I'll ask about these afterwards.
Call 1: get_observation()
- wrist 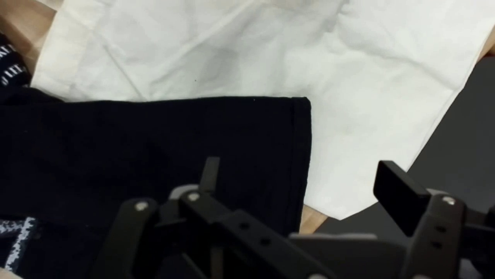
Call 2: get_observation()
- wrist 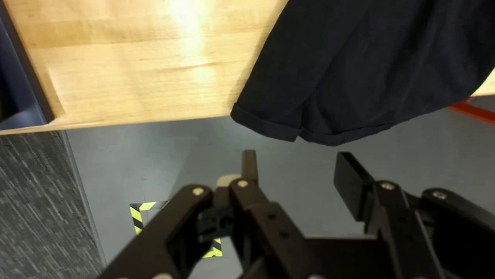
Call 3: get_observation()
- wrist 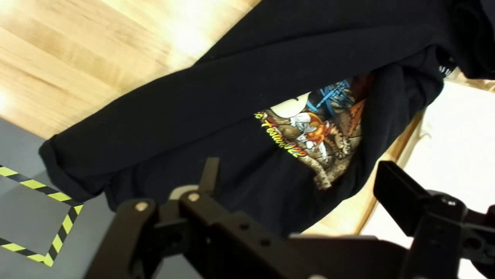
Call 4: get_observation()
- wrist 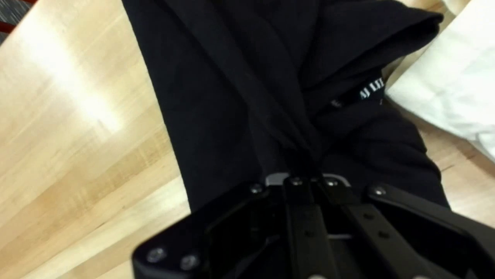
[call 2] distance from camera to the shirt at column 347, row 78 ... 35 cm
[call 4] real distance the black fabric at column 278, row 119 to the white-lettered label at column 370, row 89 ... 8 cm
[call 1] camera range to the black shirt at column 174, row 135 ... 25 cm
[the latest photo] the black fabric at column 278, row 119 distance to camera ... 17 cm
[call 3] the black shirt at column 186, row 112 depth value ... 31 cm
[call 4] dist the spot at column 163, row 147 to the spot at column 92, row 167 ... 10 cm
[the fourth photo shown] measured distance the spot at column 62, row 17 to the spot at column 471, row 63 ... 38 cm
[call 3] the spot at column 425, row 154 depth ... 35 cm
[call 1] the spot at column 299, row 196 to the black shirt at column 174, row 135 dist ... 15 cm
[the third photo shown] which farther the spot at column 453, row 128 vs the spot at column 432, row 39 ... the spot at column 453, row 128
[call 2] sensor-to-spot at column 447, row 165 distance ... 161 cm
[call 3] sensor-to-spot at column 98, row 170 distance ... 30 cm
